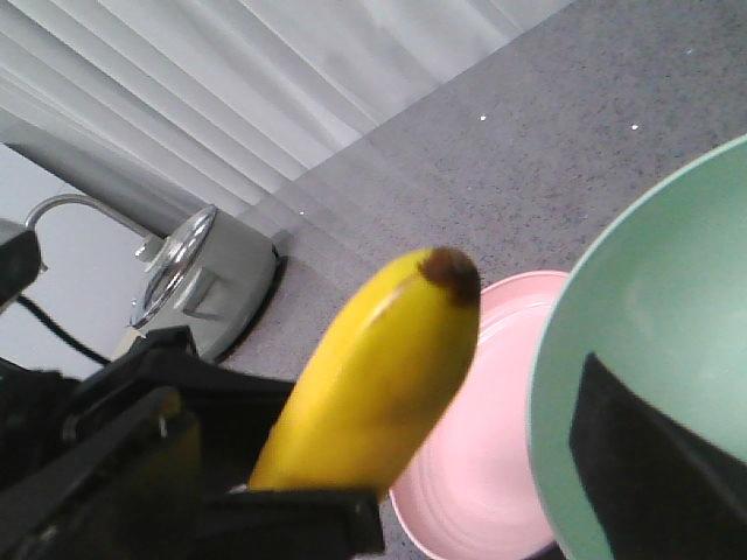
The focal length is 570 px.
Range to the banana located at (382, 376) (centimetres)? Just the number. 12.1
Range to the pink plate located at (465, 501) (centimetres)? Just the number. 37.7
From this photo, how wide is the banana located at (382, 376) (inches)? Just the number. 1.3
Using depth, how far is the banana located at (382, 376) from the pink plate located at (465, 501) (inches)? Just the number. 11.5
